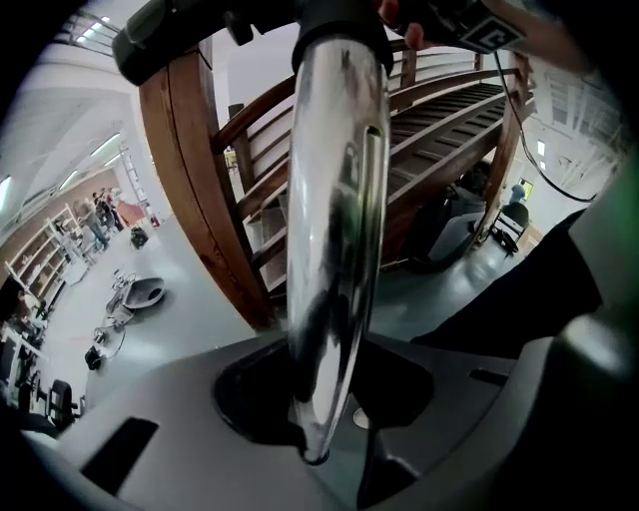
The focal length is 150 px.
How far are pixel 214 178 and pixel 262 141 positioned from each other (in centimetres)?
145.1

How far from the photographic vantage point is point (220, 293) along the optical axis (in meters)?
1.056

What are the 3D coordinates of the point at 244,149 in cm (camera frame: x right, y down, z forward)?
(-79.4, -115.4, 130.5)

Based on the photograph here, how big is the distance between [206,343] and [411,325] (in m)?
1.432

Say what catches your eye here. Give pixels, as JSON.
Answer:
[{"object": "chrome vacuum wand", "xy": [334, 230]}]

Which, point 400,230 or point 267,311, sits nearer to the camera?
point 267,311

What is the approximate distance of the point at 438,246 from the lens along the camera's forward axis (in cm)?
104.0

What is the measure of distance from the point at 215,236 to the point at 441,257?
1580 millimetres

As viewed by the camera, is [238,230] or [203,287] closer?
[238,230]

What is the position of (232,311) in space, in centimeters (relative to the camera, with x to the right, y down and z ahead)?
(-61.9, 38.8, 95.8)

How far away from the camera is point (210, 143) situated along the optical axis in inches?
10.46

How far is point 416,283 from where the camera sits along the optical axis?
1.160 meters

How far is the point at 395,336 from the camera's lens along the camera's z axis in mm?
925

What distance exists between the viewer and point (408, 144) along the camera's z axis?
1.545 ft

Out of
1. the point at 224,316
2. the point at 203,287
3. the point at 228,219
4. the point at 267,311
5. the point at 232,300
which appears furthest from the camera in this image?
the point at 203,287

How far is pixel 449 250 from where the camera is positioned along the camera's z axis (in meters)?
1.076

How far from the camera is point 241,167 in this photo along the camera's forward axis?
1.397 m

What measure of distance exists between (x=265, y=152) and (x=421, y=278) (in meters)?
2.010
